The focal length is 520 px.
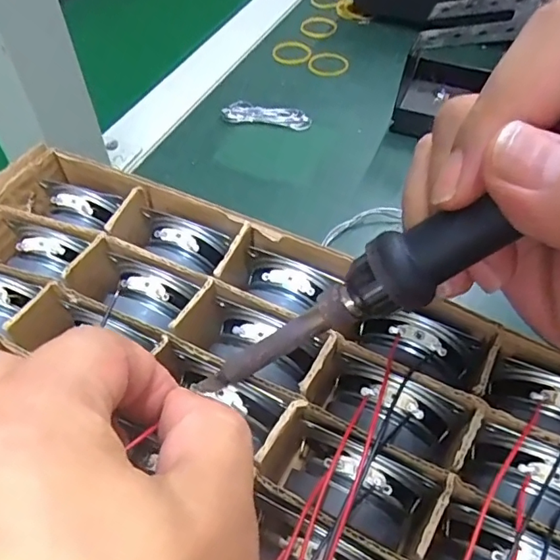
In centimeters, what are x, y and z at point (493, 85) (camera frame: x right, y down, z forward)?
(5.2, -4.7, 12.7)

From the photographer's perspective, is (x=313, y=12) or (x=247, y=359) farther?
(x=313, y=12)

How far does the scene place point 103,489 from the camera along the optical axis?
0.09 metres

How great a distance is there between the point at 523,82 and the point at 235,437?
112 mm

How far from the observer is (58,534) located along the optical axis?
85mm

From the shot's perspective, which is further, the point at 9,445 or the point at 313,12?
the point at 313,12

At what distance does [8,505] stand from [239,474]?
0.06m

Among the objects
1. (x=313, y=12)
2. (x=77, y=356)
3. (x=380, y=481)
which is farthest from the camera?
(x=313, y=12)

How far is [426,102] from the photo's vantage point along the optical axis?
0.39 meters

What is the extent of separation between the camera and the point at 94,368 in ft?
0.39

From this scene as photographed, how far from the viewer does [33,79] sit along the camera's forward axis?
0.814ft

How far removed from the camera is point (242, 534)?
0.11 meters

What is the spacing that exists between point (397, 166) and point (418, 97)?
6.7 cm

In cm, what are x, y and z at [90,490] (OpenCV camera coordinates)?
(-3.4, 3.8, 9.2)

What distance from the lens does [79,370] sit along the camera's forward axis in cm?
11.3

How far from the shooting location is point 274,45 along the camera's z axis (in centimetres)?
42.7

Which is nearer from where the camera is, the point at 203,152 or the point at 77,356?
the point at 77,356

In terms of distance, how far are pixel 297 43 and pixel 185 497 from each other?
15.96 inches

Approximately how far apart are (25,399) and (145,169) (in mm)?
254

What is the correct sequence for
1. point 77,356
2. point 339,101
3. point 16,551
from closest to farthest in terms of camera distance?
point 16,551, point 77,356, point 339,101

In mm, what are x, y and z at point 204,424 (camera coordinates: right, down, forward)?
(-20, 39, 139)

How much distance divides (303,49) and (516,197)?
359 millimetres

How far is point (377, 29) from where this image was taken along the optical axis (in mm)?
456
